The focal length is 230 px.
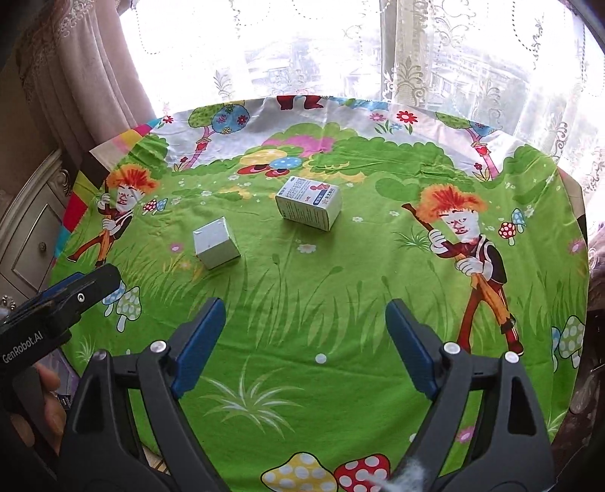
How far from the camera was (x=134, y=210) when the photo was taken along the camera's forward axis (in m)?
0.369

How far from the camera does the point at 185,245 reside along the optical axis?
294 mm

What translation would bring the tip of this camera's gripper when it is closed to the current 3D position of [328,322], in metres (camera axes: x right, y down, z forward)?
(0.020, 0.047, 0.083)

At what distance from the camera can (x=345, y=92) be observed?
0.467 meters

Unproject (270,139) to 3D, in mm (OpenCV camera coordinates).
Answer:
(-74, -200, 454)

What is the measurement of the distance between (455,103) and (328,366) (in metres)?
0.543

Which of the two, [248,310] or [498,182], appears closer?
[248,310]

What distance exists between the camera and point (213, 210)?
1.087 feet

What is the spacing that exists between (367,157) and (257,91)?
32.4 cm

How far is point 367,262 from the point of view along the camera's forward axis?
250mm

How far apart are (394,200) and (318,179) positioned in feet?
0.388

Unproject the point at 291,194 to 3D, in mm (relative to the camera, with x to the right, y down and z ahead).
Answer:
(-17, -48, 273)

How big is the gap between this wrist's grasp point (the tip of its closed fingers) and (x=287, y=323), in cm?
10.2

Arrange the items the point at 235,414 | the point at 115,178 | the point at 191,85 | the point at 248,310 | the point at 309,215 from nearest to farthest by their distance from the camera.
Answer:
the point at 235,414 → the point at 248,310 → the point at 309,215 → the point at 115,178 → the point at 191,85

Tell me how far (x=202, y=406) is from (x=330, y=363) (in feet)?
0.441

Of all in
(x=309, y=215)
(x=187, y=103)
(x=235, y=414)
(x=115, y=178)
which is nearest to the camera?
(x=235, y=414)

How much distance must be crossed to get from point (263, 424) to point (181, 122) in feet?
2.145

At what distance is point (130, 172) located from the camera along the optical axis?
38.9 cm

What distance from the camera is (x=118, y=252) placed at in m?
0.303

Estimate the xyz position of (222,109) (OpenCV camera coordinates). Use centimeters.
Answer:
(-20.9, -31.2, 49.2)

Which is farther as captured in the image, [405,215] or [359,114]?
[359,114]

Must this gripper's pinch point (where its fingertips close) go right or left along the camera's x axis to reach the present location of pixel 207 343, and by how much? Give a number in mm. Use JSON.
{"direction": "left", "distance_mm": 44}

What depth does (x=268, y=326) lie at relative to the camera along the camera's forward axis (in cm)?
21.5

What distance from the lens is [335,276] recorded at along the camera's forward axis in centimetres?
24.4

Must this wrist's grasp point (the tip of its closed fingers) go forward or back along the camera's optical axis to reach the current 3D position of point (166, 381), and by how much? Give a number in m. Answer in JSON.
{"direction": "back", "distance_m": 0.075}

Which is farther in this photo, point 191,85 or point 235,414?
point 191,85

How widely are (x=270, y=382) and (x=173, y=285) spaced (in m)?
0.169
